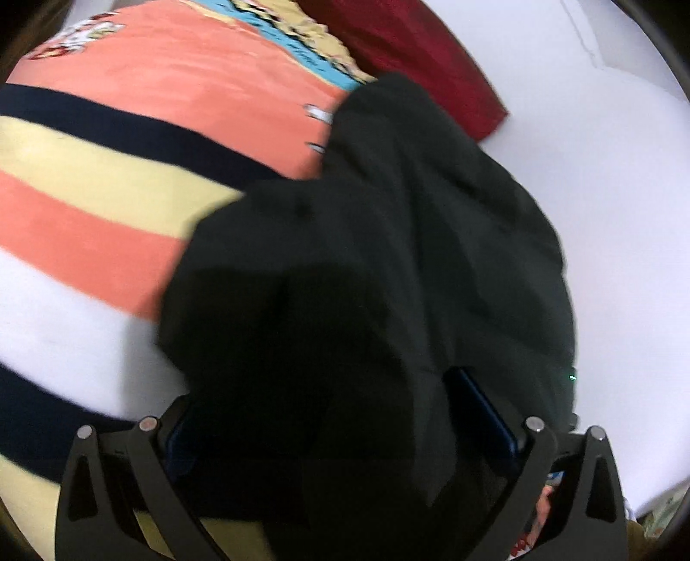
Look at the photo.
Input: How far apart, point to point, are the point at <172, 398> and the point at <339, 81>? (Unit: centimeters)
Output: 81.9
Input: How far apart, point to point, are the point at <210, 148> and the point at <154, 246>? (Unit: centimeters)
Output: 7.9
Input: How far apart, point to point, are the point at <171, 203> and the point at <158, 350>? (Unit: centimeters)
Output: 7.1
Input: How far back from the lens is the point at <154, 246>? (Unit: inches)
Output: 3.7
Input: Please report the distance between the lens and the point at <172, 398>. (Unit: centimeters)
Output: 7.7
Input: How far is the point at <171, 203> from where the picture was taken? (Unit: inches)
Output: 4.1
